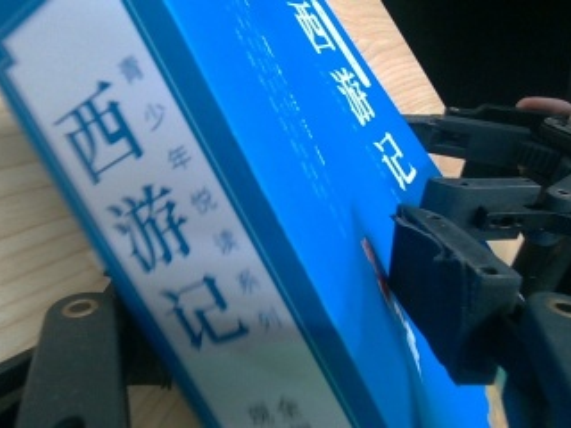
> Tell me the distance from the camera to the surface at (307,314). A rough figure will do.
I'd say 70mm.
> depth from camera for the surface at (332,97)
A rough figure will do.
Depth: 129mm.
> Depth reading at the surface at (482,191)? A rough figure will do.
It's about 143mm away.
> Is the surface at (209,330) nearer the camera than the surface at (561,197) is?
Yes
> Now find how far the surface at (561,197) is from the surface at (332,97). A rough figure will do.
Close to 93mm.
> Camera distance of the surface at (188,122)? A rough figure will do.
It's 63mm away.
